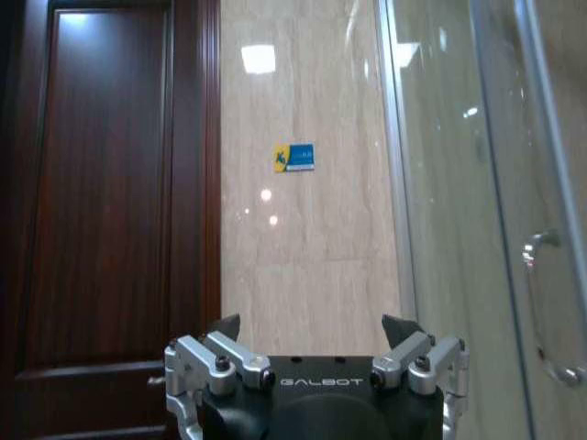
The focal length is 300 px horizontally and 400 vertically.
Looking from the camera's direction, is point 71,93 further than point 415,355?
Yes

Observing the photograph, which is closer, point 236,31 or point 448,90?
point 448,90

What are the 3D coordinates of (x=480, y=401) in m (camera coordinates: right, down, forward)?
(0.338, 0.246, 0.549)

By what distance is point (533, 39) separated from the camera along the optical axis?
0.435 meters

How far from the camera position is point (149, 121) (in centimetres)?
98.3

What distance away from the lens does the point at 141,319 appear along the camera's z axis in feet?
2.917

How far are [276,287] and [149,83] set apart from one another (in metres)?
0.685

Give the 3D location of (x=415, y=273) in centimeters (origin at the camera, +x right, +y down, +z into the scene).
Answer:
(32.2, 9.9, 81.8)

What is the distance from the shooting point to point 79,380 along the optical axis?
86.3 cm

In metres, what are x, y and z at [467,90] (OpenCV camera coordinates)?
(0.317, -0.189, 0.554)

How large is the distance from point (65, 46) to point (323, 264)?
104.8 centimetres

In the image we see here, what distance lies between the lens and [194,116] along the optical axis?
0.987 m

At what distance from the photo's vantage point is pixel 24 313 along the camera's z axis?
0.886 metres

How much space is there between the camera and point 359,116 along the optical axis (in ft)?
2.986

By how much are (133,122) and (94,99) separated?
150 millimetres

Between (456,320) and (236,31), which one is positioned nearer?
(456,320)

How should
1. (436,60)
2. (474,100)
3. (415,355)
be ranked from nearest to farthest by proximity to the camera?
1. (415,355)
2. (474,100)
3. (436,60)

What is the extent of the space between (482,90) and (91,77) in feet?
3.780

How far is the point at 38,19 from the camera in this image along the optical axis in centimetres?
103.5

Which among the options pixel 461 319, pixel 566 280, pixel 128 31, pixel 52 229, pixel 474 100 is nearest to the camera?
pixel 566 280

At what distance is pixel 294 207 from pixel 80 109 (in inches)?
30.32

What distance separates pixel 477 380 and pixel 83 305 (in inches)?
41.10

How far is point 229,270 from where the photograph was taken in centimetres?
83.0
